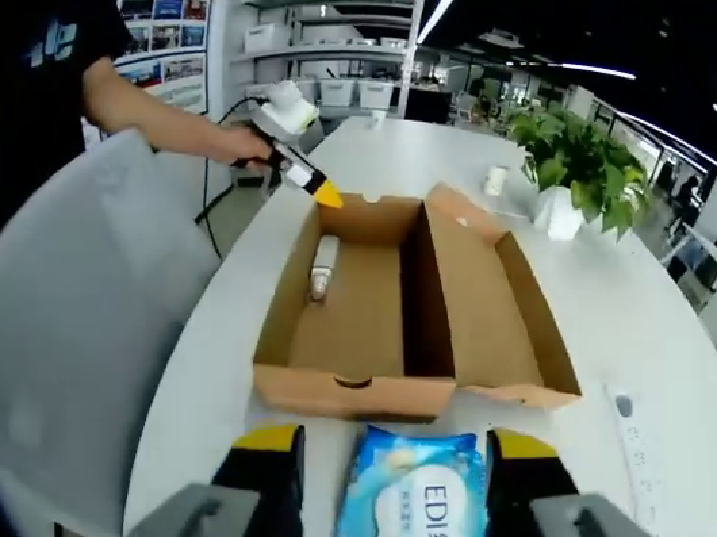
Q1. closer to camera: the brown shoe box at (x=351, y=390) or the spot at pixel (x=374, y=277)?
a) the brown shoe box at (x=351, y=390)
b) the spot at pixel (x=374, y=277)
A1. a

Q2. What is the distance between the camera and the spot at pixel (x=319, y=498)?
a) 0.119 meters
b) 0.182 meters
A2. b

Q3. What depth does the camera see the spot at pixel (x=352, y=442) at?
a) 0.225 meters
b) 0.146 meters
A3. a

